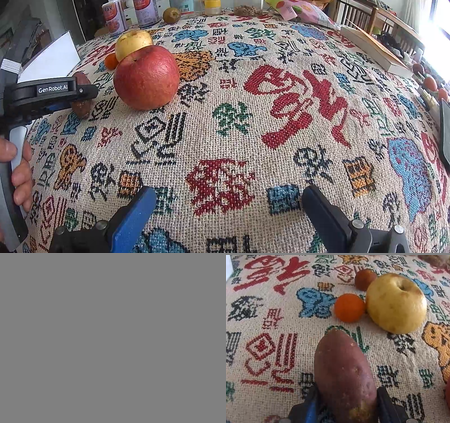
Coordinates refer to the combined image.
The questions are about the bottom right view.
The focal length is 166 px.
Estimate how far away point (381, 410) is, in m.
0.099
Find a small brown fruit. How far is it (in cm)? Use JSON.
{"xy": [365, 279], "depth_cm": 20.4}
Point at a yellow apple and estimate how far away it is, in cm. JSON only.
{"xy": [396, 304], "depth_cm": 14.5}
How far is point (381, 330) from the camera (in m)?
0.178
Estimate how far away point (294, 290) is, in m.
0.199
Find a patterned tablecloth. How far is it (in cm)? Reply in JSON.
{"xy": [263, 321], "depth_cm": 16.3}
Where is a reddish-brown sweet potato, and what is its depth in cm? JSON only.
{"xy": [346, 383], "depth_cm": 10.2}
